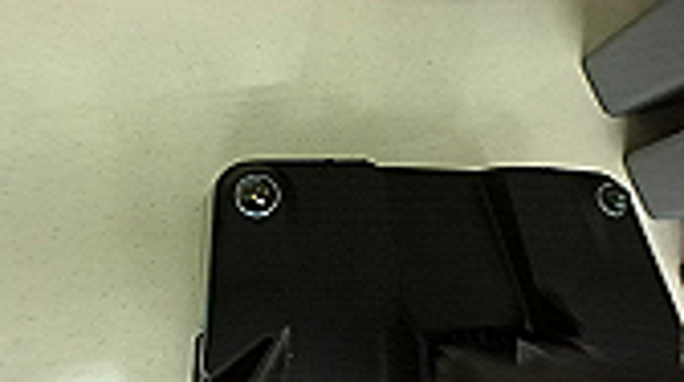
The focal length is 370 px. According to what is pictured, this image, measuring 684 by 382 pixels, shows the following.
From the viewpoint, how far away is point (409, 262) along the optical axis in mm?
503

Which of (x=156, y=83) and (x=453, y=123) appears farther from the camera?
(x=453, y=123)

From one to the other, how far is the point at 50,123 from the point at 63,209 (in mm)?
175

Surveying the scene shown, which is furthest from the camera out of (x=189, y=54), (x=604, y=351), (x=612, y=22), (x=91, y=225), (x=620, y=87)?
(x=612, y=22)

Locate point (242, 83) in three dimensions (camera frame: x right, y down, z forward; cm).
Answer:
(-22.0, -23.9, 82.0)

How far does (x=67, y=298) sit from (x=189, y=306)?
0.204 metres

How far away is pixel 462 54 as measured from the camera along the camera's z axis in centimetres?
99.5

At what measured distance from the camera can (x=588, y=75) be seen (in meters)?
1.073

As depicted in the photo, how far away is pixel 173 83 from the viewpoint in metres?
0.785

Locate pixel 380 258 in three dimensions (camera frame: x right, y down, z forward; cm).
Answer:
(4.9, 8.4, 46.5)

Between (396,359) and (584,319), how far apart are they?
0.892 feet

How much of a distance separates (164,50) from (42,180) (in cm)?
35.3

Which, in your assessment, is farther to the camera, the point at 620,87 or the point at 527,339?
the point at 620,87

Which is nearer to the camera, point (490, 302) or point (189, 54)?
point (490, 302)

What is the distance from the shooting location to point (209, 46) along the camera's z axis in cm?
82.7

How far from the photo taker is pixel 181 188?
72.8cm

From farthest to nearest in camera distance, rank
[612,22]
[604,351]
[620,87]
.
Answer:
[612,22], [620,87], [604,351]

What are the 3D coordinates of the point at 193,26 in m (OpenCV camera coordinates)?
(-0.333, -0.372, 0.833)

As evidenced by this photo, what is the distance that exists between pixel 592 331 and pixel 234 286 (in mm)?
464

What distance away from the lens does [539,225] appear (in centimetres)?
53.5

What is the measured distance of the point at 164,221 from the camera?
0.706 metres

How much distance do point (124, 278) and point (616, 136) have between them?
1.265m

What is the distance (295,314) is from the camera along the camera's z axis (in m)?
0.427
